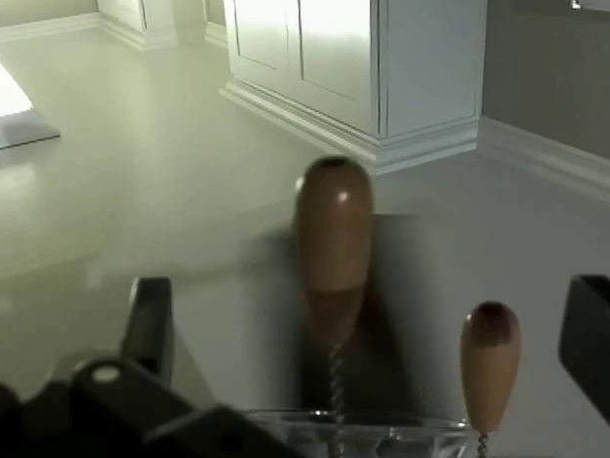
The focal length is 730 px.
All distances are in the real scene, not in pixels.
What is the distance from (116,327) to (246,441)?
3.843 ft

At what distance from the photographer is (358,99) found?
183.2 cm

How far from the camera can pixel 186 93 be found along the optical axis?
2633 mm

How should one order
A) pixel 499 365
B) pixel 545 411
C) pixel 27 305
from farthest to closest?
pixel 27 305, pixel 545 411, pixel 499 365

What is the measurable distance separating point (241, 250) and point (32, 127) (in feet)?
3.929

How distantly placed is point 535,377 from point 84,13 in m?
3.533

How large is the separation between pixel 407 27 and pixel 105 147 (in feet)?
3.168

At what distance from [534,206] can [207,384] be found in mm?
852

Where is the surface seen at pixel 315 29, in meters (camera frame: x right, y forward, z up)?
(0.025, 1.934, 0.528)

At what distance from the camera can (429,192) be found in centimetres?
167.0

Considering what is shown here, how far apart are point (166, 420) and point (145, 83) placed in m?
2.827

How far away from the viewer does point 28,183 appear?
193.0cm

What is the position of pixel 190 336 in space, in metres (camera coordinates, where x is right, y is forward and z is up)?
(-0.188, 1.166, -0.176)

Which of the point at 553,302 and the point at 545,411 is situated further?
the point at 553,302

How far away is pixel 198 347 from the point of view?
3.729 feet

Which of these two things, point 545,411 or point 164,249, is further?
point 164,249

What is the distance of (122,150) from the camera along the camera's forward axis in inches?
83.73

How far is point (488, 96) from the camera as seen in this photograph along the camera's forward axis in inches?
74.57

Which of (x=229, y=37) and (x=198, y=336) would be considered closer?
(x=198, y=336)

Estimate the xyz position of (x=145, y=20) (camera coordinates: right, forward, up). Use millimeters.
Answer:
(-747, 3347, 976)

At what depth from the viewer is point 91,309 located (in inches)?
50.21

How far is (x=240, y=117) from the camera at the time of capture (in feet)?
7.648

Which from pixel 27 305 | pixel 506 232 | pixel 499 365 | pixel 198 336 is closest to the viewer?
pixel 499 365
